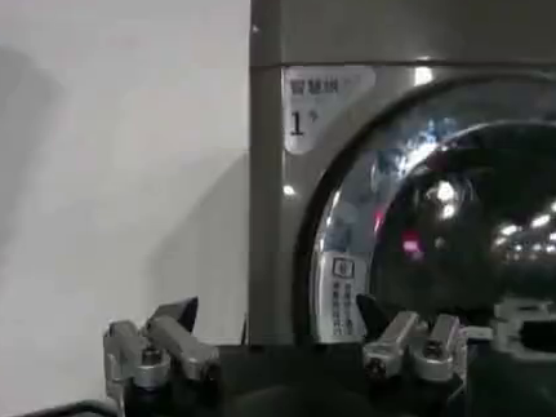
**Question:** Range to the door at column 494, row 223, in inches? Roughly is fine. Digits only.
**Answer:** 23

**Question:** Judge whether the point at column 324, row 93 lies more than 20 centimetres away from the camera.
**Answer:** yes

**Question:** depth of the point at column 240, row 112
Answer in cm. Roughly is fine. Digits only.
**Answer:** 140

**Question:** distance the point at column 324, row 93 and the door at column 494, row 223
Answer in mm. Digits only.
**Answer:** 290

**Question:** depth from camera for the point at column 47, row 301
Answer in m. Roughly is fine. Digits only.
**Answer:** 1.33

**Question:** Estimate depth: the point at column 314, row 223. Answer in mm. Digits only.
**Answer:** 551

